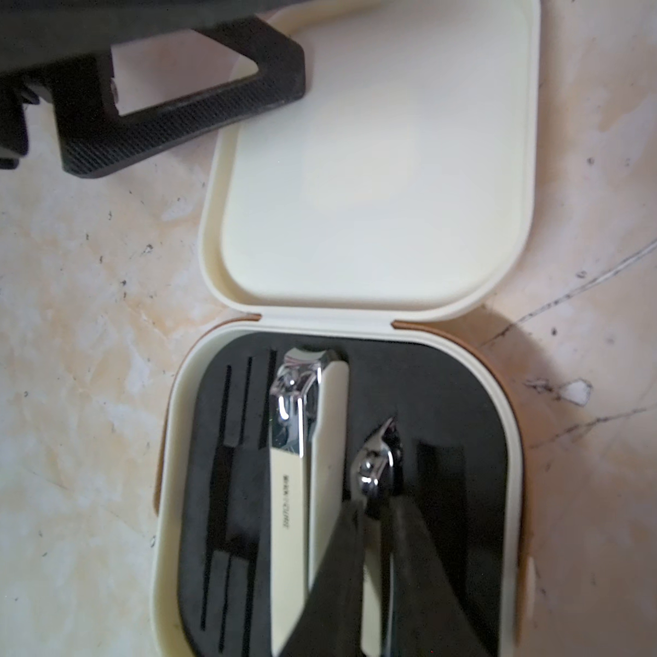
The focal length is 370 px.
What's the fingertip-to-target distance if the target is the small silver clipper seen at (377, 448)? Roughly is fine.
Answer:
2 centimetres
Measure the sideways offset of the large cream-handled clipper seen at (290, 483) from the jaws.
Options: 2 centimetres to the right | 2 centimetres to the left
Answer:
2 centimetres to the left
